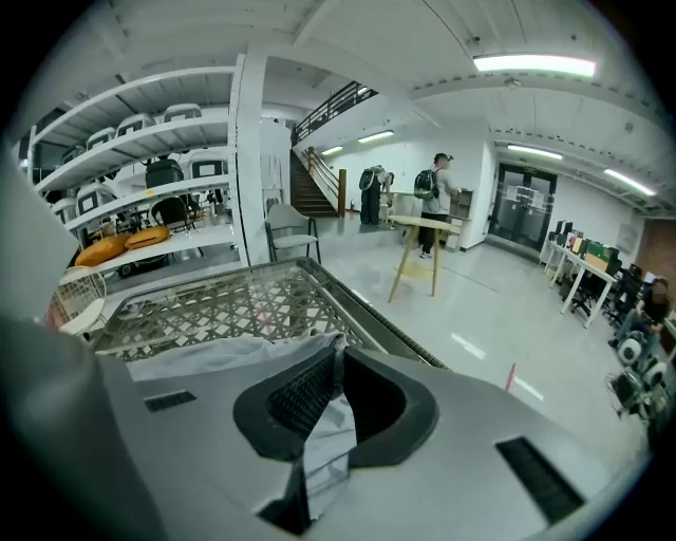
i need the depth for the wooden table at <419, 222>
[A] 0.53 m
[B] 1.13 m
[C] 0.25 m
[D] 2.41 m
B
i need the depth for the spot at pixel <363, 257>
[A] 2.33 m
[B] 1.29 m
A
i need the depth for the spot at pixel <423, 333>
[A] 0.24 m
[B] 2.20 m
[C] 0.50 m
[D] 1.05 m
D
i need the depth for the spot at pixel <352, 178>
[A] 20.12 m
[B] 4.87 m
[C] 2.39 m
[D] 9.90 m
B
i need the depth for the spot at pixel <434, 152>
[A] 2.77 m
[B] 5.05 m
A
i need the depth for the spot at pixel <244, 185>
[A] 1.27 m
[B] 2.04 m
A
